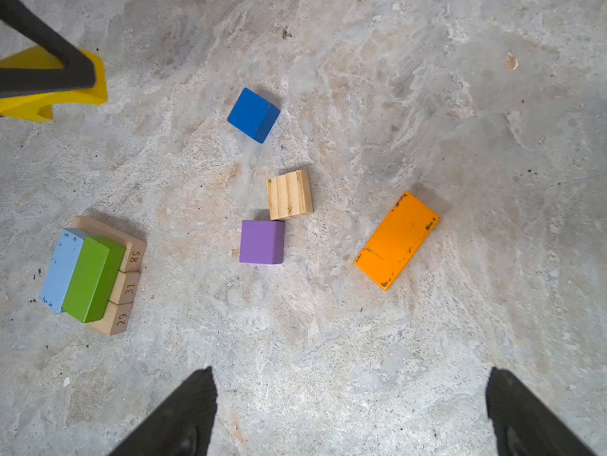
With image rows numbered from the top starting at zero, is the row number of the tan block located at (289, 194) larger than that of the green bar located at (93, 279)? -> no
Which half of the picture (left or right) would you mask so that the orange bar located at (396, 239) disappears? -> right
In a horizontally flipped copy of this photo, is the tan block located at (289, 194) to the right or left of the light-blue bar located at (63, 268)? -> left
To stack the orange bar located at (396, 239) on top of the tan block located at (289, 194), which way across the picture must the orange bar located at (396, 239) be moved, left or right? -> left
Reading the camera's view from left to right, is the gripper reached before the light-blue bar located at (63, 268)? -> no
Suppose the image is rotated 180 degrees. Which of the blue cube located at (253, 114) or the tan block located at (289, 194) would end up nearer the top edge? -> the tan block
